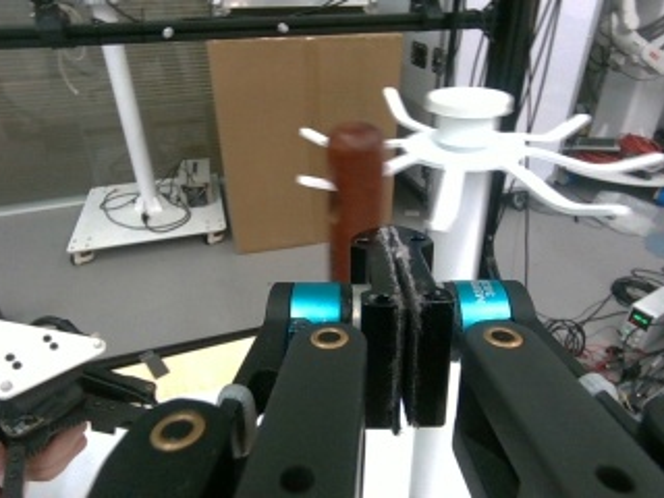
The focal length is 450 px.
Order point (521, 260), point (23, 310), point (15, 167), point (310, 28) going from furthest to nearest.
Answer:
point (15, 167) → point (521, 260) → point (23, 310) → point (310, 28)

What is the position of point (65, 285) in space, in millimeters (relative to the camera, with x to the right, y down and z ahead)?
(-1085, 148, 1851)

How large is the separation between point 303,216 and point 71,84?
1337 millimetres

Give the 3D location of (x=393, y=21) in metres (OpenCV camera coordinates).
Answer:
(0.150, -0.554, 1.091)

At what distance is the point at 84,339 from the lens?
0.984 feet

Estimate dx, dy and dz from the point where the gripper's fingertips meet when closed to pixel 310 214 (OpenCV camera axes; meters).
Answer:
(-0.107, -0.161, 1.923)

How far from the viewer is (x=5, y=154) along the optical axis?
7.450 ft

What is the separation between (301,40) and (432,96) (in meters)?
1.67

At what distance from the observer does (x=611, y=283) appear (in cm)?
184.1

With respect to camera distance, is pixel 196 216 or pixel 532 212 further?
pixel 532 212

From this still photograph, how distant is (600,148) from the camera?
2.52 m

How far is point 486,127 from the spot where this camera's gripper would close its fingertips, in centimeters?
6.5

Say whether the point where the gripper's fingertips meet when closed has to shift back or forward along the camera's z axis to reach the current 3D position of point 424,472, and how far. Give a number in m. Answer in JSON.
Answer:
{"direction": "forward", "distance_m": 0.111}

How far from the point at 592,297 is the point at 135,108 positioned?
204.4 cm

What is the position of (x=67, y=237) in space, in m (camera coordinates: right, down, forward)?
(-1.259, -0.055, 2.164)

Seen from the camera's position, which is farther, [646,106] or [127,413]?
[646,106]

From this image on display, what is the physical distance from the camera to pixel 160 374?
634 mm

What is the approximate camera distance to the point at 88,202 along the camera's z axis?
2.32 meters

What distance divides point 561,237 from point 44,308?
2258 mm

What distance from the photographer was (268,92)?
5.612 ft

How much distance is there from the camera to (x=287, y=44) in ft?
5.37

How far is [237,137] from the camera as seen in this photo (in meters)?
1.77

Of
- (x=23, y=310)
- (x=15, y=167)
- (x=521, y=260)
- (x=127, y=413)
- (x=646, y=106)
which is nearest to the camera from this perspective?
(x=127, y=413)

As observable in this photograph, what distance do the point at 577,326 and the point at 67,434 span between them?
5.057ft

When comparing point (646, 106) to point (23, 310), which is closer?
point (23, 310)

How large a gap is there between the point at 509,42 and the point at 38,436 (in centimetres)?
123.0

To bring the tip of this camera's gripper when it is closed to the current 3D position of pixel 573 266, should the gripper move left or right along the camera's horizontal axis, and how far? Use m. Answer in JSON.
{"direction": "right", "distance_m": 1.050}
